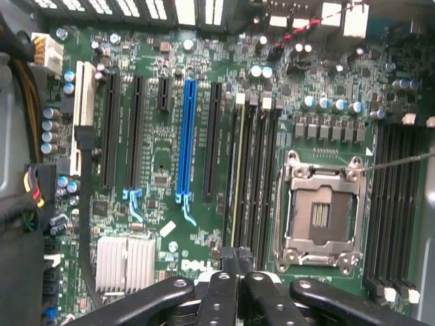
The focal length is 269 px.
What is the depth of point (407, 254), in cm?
23.0
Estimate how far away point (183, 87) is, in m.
0.218
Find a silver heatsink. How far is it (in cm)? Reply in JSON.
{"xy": [125, 264], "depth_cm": 21.5}
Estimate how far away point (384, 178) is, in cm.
22.7
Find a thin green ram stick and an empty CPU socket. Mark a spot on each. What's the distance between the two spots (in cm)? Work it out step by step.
Thin green ram stick: at (232, 177), depth ~ 21.9 cm
Empty CPU socket: at (322, 208), depth ~ 22.6 cm
Offset in the image plane ~ 8.1 cm
Depth offset = 22.6 - 21.9 = 0.7 cm
Straight-line distance = sqrt(offset in the image plane**2 + depth offset**2) = sqrt(8.1**2 + 0.7**2) = 8.1 cm
